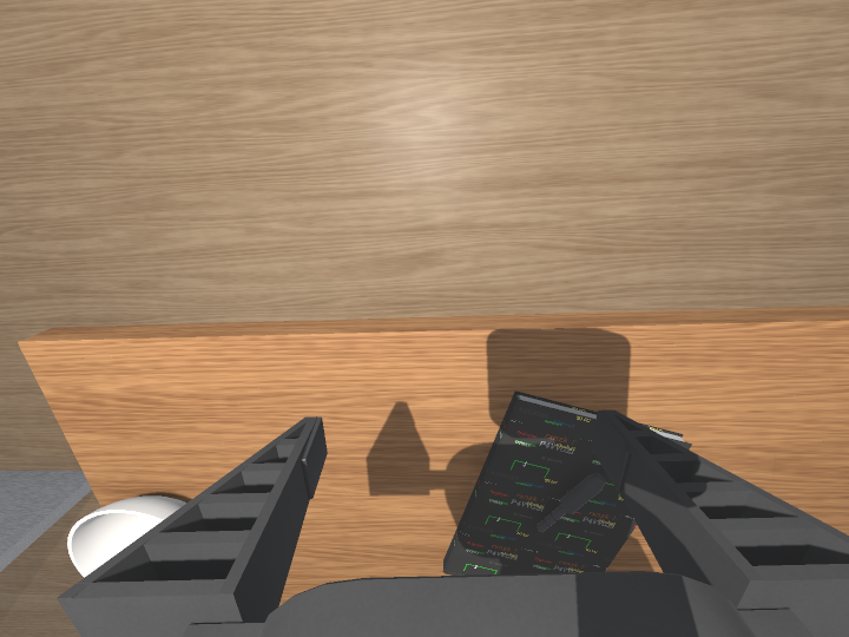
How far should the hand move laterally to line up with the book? 7.0 centimeters right
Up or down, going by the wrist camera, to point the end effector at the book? down
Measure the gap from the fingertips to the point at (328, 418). approx. 16.8 centimeters
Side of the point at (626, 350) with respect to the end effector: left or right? right
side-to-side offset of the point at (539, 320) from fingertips 6.9 centimeters right
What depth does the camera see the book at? approx. 27.8 centimeters
